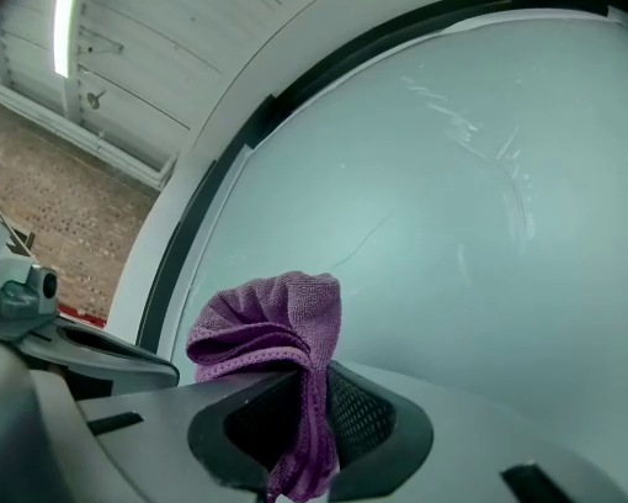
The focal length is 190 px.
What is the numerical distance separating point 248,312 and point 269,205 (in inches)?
12.24

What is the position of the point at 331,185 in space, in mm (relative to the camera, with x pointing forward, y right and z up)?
(262, 25, 95)

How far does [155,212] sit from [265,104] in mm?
1174

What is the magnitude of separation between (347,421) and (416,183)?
0.200 metres

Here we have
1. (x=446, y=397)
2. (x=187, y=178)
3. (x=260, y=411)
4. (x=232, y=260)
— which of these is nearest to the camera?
(x=260, y=411)

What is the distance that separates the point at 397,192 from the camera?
0.587 ft

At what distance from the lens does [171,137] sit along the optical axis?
1.714 meters

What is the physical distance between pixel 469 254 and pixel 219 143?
193.8 cm

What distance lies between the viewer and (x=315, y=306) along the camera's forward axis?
0.099 m

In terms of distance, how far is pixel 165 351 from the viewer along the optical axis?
483 millimetres

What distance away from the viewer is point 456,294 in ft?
0.348

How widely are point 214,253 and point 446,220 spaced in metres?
0.568

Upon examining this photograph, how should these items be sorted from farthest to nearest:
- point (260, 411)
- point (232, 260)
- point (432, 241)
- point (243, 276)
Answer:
point (232, 260) → point (243, 276) → point (432, 241) → point (260, 411)

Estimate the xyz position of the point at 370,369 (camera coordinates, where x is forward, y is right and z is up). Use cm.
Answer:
(11.9, 4.2, -8.7)

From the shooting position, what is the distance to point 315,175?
0.306m

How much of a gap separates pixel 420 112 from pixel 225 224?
56.8 cm

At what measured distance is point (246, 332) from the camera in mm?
99

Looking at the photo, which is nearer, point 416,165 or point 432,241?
point 432,241

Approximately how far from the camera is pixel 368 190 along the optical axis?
0.208 m

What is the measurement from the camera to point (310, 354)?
93mm

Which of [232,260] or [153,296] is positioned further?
[153,296]

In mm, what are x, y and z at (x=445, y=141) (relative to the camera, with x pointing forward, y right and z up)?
(164, 139, 123)

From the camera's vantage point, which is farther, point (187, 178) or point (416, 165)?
point (187, 178)
